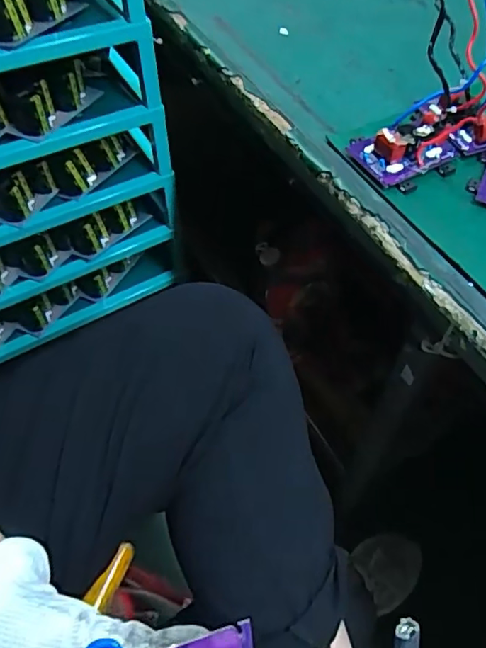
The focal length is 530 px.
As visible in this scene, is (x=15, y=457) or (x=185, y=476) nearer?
(x=185, y=476)

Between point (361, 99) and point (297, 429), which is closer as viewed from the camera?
point (297, 429)

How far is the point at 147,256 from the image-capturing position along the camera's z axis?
1044 millimetres

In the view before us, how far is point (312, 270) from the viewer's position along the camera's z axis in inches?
32.26

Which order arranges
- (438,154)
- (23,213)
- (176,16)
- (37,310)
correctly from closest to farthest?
(438,154) → (176,16) → (23,213) → (37,310)

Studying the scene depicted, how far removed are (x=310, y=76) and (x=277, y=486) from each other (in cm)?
44.1

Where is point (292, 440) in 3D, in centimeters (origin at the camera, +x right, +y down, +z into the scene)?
(4.1, 8.9, 42.4)

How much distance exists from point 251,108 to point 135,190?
30.9cm

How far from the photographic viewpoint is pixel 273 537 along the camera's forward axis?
416mm

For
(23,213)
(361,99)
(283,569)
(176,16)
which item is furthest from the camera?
(23,213)

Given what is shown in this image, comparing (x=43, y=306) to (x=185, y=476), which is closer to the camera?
(x=185, y=476)

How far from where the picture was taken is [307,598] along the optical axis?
0.410 meters

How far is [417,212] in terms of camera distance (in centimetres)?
45.7

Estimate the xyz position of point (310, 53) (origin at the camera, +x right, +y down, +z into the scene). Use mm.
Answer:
(85, -339, 627)

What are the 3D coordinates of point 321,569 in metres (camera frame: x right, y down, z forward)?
(0.064, 0.188, 0.428)

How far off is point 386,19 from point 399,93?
0.688 feet

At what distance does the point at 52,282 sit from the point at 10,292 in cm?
6.0

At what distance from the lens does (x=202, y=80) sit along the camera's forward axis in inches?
26.07

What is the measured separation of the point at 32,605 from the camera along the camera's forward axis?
267 millimetres

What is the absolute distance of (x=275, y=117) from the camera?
1.778 ft

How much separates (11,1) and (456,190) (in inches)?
19.95

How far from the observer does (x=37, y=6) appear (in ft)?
1.984

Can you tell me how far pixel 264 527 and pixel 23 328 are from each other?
0.694 m
